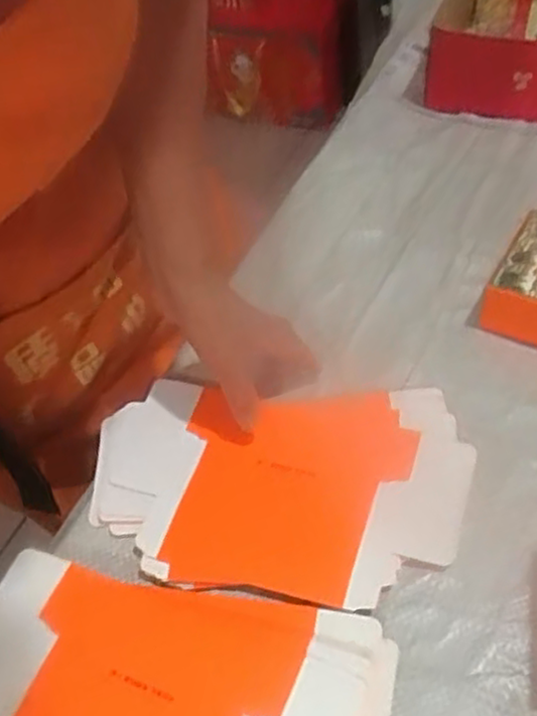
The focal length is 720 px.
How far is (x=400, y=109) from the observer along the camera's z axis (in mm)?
789

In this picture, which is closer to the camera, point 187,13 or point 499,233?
point 187,13

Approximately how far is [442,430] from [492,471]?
4.6 centimetres

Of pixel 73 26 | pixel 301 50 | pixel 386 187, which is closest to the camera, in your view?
pixel 73 26

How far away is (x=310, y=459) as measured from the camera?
50.9cm

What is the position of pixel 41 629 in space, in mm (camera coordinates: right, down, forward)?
(-143, 172, 442)

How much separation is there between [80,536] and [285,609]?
0.16 m

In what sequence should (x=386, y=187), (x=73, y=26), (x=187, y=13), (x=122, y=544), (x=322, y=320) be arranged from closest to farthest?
(x=73, y=26)
(x=187, y=13)
(x=122, y=544)
(x=322, y=320)
(x=386, y=187)

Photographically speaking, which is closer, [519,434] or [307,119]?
[519,434]

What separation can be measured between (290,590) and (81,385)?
0.875 ft

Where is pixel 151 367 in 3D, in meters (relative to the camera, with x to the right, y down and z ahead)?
(-0.108, 0.010, 0.673)

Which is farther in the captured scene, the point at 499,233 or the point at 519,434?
the point at 499,233

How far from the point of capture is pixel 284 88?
198.0cm

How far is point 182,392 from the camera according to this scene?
1.824 feet

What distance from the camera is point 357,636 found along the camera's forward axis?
42.0cm

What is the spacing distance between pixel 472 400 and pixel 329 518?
147 mm

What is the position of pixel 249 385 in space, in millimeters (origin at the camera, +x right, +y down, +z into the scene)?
(-13, 20, 500)

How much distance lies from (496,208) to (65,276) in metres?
0.42

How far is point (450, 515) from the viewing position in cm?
47.0

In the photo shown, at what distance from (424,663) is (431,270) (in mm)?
350

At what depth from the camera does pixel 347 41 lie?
6.112ft

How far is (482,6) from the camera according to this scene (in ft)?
2.98

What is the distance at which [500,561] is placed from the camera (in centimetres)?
44.9
